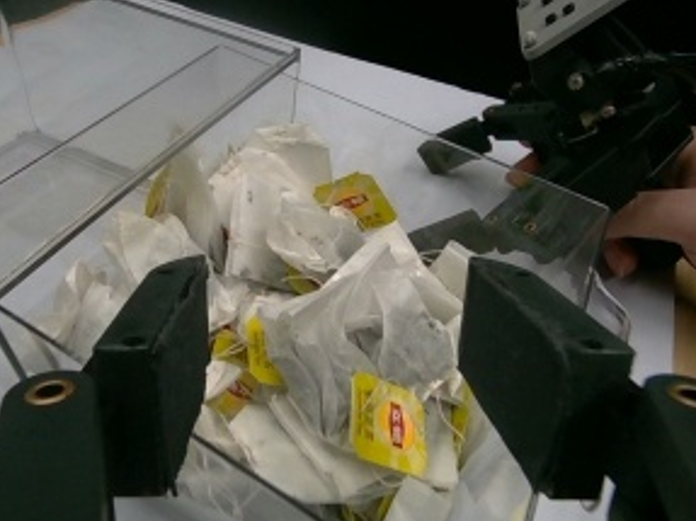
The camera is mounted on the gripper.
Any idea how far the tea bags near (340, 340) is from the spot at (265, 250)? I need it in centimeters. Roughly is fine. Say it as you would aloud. Five centimetres
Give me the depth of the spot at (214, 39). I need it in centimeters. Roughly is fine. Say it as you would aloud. Twenty-four centimetres
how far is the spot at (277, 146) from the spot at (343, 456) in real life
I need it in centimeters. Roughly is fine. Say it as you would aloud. Thirteen centimetres
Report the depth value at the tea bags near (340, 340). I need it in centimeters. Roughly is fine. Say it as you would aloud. Seventeen centimetres
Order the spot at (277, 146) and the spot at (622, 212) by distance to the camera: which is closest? The spot at (277, 146)
